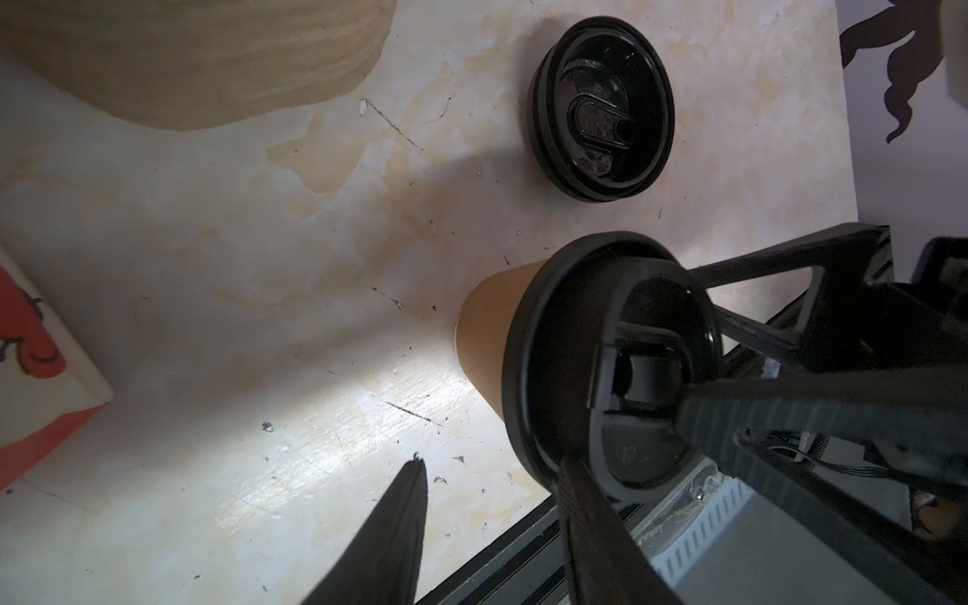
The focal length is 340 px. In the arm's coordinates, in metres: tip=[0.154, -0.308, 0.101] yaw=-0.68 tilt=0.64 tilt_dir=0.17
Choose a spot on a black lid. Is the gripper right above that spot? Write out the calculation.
Black lid: pixel (603, 114)
Where the gripper would land: (410, 393)
Offset right in the picture ≈ 0.110 m
Offset up in the picture ≈ 0.150 m
Picture right, in the arm's axes = (cos(yaw), sin(yaw)) = (cos(-0.68), sin(-0.68)) = (0.778, -0.629)
Picture up, in the arm's axes = (-sin(yaw), cos(yaw)) = (0.629, 0.778)
Move = offset right · picture right + offset up · picture up = 0.110 · (0.778, -0.629) + 0.150 · (0.629, 0.778) = (0.180, 0.048) m
Target = tip + move = (0.154, -0.308) + (0.180, 0.048) = (0.334, -0.260) m
Length of the move = √(0.180² + 0.048²) = 0.186 m
Lined up (within 0.02 m)? 0.186 ≥ 0.02, so no
